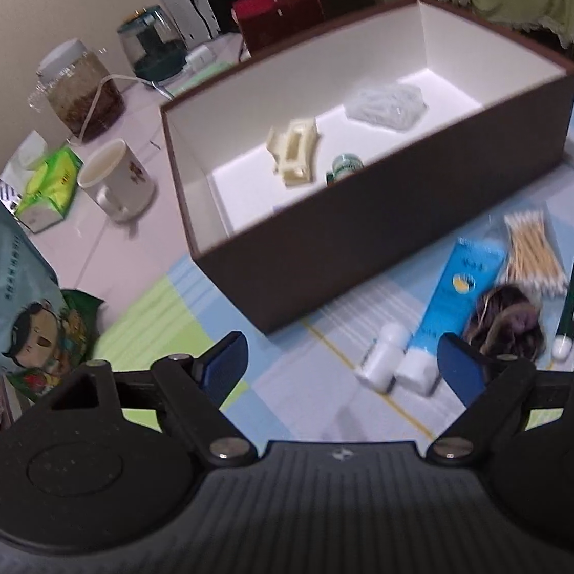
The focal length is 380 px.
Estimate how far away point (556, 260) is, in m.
0.277
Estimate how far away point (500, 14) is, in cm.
160.3
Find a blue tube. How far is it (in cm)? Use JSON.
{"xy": [452, 298], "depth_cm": 27.8}
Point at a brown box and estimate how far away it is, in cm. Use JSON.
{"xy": [349, 237], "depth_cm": 27.2}
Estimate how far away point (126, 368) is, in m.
0.321
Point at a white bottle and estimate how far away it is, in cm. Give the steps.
Location: (383, 355)
Endpoints: (368, 386), (403, 325)
Size in the image = √((403 − 368)² + (386 − 325)²) = 70 px
Physical size ≈ 5.1 cm
Distance from the camera = focal length × physical size ÷ size in the image = 380 × 5.1 ÷ 70 = 27.7 cm
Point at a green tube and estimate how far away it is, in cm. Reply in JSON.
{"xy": [572, 309], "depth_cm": 25.0}
